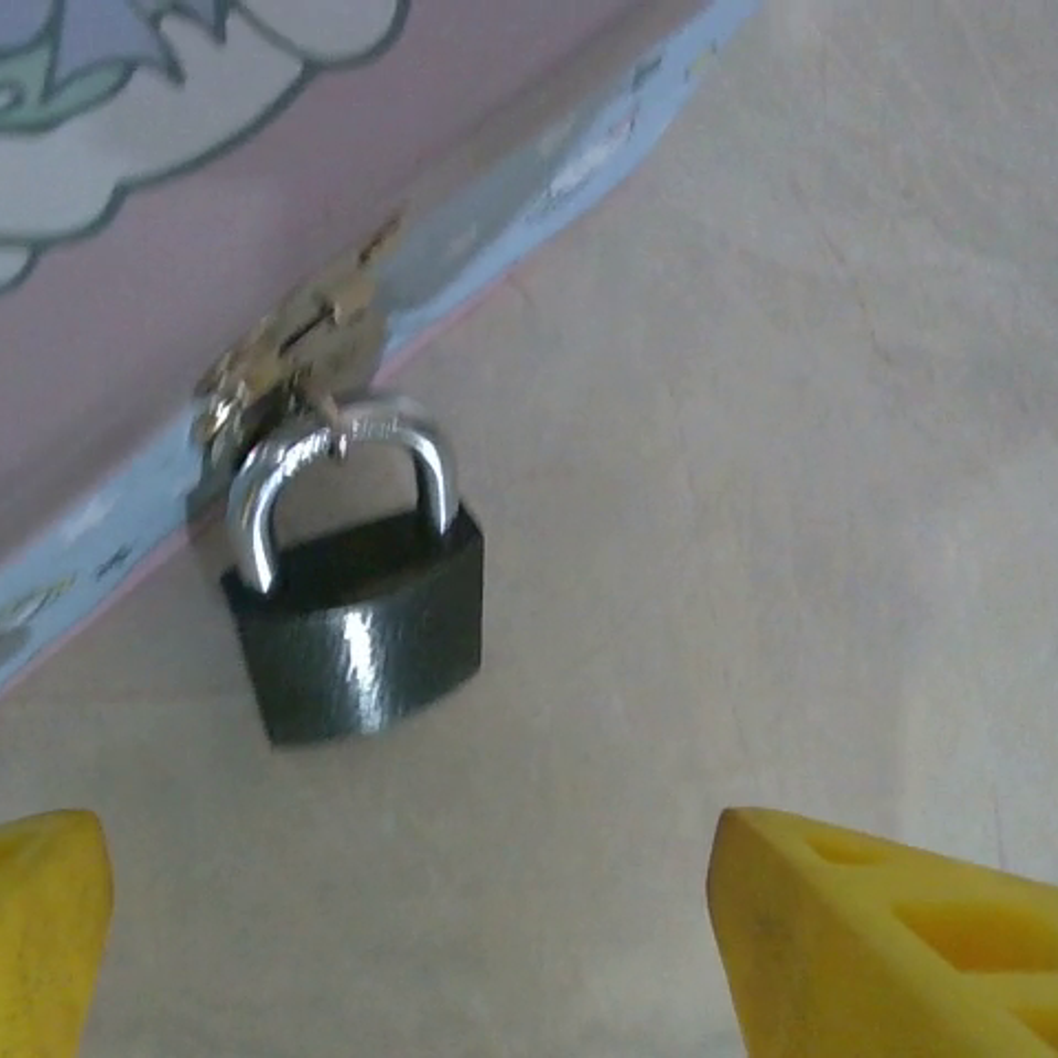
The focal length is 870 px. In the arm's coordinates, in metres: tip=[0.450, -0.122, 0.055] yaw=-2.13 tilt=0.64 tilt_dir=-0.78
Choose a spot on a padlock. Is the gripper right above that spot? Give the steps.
Padlock: pixel (358, 622)
Going straight down, the gripper lands at: (370, 814)
Gap right in the image ≈ -0.006 m
Gap up in the image ≈ 0.026 m
Image right, in the arm's axes = (cos(yaw), sin(yaw)) = (cos(-2.13), sin(-2.13)) = (-0.531, -0.848)
Image up, in the arm's axes = (-sin(yaw), cos(yaw)) = (0.848, -0.531)
Move = gap right × image right + gap up × image up = -0.006 × (-0.531, -0.848) + 0.026 × (0.848, -0.531) = (0.025, -0.009) m
New position = tip + move = (0.450, -0.122) + (0.025, -0.009) = (0.475, -0.131) m
Distance to move = √(0.025² + (-0.009)²) = 0.027 m
Lined up (within 0.02 m)? 0.027 ≥ 0.02, so no
